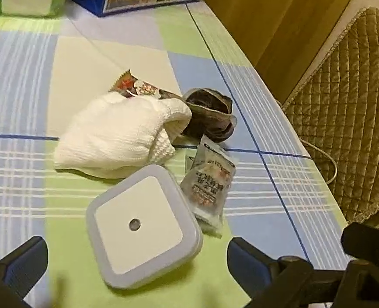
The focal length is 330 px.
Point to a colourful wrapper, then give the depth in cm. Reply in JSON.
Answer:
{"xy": [136, 87], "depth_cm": 31.8}

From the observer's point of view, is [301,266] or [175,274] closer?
[301,266]

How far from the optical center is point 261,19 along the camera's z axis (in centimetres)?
77.0

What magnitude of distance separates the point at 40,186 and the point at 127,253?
3.53 inches

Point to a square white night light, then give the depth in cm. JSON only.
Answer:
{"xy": [142, 226], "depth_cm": 18.8}

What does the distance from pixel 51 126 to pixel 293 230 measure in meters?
0.242

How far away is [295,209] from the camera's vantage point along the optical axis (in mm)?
320

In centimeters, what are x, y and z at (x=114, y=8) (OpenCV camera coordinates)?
(-10.4, -21.3, 43.3)

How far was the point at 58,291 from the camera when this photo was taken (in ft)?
0.582

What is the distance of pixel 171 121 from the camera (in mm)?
264

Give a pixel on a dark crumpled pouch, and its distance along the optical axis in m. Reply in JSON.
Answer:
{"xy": [210, 112], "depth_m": 0.286}

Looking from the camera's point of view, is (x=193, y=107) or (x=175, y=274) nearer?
(x=175, y=274)

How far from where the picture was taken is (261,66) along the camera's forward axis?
2.954ft

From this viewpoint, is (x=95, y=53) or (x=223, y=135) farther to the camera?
(x=95, y=53)

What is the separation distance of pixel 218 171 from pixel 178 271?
0.094 m

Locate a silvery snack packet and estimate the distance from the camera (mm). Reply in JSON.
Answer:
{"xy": [206, 186], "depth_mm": 259}

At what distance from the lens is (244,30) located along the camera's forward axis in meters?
0.778

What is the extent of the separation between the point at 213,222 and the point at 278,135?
0.194 meters

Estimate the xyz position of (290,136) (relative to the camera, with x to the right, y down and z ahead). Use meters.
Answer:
(0.130, -0.022, 0.406)

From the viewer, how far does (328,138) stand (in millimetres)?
807

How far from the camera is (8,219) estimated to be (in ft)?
0.635

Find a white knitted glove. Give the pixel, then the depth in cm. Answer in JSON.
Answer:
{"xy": [122, 134], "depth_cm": 23.0}
